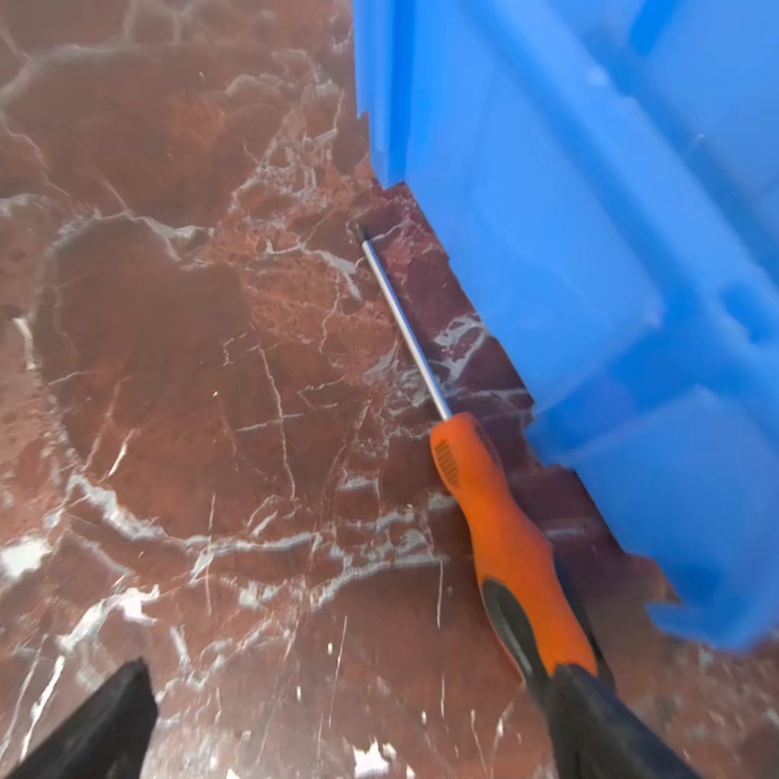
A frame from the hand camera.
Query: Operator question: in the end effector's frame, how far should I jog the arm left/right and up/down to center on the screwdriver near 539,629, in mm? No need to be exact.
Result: 63 mm to the right, 35 mm down
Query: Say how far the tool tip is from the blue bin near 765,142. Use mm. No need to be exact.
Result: 237 mm
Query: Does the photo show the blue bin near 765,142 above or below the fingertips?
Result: above
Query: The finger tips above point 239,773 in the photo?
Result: yes
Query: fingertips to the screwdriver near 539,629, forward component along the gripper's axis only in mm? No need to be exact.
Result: 41 mm
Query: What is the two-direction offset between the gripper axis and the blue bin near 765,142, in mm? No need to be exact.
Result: 164 mm to the right, 95 mm up
